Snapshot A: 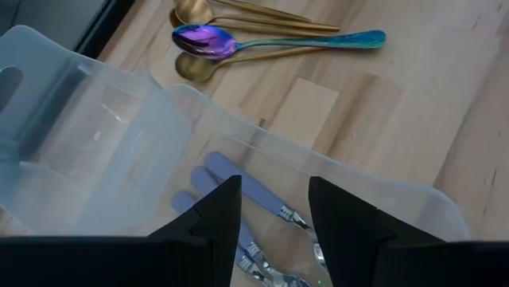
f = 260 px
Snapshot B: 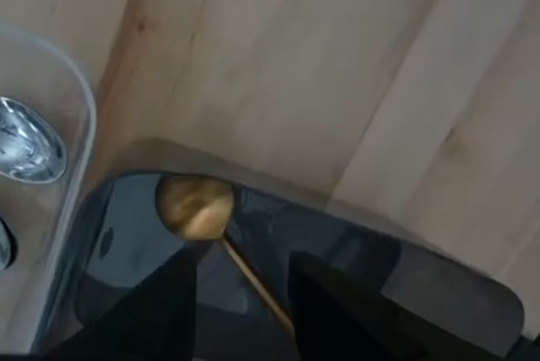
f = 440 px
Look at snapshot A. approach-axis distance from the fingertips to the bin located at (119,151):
6.3 inches
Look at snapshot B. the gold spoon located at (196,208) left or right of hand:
left
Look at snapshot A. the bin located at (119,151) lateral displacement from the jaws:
left 6.2 inches
